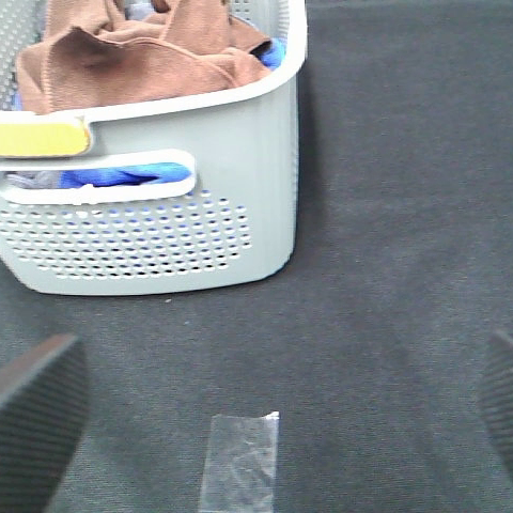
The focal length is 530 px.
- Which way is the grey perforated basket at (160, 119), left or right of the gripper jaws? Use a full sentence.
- Relative to my fingers, the grey perforated basket at (160, 119) is on my left.
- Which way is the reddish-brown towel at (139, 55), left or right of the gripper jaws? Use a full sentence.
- Relative to my fingers, the reddish-brown towel at (139, 55) is on my left.
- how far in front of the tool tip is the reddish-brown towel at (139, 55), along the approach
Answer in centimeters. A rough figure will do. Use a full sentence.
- Looking down the gripper's axis, the fingertips are behind the reddish-brown towel at (139, 55) by 38 centimeters.
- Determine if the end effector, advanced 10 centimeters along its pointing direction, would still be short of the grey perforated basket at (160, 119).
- yes
